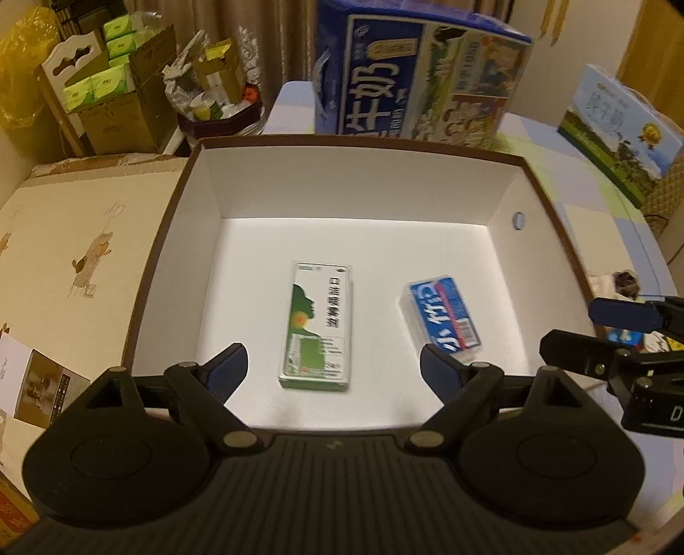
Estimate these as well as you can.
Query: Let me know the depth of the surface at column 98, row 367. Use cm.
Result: 50.8 centimeters
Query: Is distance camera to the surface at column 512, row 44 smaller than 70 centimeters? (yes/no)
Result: yes
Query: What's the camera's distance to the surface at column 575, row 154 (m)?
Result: 0.530 meters
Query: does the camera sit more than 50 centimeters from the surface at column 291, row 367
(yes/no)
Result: no
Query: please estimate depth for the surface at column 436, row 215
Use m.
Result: 0.367 meters
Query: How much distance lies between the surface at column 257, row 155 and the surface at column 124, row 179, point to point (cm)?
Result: 80.7 centimeters
